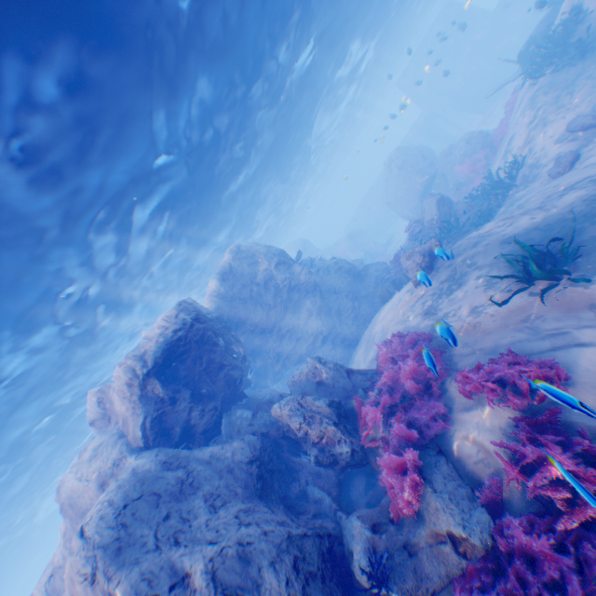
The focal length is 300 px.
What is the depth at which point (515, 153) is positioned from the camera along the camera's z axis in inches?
540

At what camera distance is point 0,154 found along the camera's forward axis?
664 cm

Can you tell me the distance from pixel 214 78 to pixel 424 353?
12.2 m

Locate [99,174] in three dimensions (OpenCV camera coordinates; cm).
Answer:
(-622, -386, 932)

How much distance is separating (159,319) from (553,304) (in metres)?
9.88

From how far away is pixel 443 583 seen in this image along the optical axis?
4133 mm

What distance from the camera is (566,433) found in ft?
13.3

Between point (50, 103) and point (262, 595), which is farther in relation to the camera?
point (50, 103)

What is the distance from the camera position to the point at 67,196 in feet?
28.9

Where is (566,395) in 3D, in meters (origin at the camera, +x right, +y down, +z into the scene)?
(2.06, 0.75, 2.29)

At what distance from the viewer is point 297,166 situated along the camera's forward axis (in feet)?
96.9

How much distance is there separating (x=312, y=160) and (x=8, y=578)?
59658mm

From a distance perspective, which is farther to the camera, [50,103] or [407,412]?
[50,103]

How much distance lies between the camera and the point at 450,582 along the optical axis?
162 inches

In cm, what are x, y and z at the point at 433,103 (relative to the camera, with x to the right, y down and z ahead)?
(1641, -2352, 3609)

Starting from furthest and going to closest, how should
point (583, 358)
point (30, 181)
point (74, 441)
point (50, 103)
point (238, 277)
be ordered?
point (74, 441), point (238, 277), point (30, 181), point (50, 103), point (583, 358)

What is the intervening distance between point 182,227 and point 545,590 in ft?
57.5

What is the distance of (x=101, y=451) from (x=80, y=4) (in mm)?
10621

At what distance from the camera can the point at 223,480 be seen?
257 inches

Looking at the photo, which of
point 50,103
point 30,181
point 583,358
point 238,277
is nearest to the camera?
point 583,358

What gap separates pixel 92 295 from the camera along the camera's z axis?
43.2ft

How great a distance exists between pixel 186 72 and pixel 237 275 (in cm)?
843

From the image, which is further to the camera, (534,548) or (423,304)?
(423,304)
